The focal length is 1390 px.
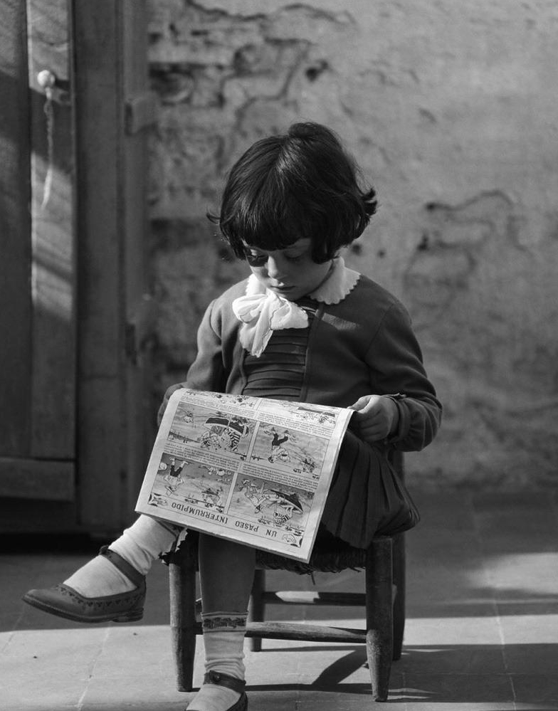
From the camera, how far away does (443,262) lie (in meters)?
5.16

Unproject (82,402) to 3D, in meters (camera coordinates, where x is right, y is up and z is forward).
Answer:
(-0.64, -0.15, 4.51)

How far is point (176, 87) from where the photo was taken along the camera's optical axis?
5.11 metres

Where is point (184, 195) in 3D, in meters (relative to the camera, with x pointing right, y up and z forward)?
(-0.35, 0.59, 5.18)

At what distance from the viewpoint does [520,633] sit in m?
3.79

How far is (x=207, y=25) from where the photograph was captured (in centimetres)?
507

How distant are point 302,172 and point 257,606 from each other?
1201 millimetres

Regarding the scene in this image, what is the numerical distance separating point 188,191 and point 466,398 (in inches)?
51.1

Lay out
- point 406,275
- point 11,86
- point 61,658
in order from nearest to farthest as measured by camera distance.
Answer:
1. point 61,658
2. point 11,86
3. point 406,275

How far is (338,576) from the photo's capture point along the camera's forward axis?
4394mm

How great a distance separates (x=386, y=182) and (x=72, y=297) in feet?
4.44

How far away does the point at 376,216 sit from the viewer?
5.14m

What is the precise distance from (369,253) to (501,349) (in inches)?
24.1

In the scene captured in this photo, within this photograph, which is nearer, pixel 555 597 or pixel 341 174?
pixel 341 174

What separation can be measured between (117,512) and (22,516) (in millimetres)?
316

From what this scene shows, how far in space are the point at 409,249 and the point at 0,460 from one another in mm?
1710

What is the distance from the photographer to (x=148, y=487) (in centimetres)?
311

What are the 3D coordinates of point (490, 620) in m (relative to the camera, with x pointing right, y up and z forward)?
(0.59, -0.74, 3.91)

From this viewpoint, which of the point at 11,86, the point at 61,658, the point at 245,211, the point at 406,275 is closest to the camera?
the point at 245,211

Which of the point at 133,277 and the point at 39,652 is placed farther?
the point at 133,277

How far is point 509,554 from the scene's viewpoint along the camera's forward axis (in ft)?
15.0

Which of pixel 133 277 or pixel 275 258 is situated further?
pixel 133 277

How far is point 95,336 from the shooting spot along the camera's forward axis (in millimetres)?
4487
